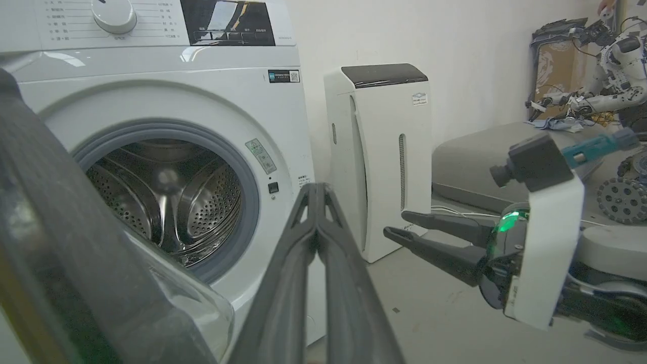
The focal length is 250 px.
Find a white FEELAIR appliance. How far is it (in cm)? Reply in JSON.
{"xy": [378, 101], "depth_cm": 80.1}
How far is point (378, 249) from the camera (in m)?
0.975
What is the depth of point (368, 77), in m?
0.815
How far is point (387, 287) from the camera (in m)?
0.852
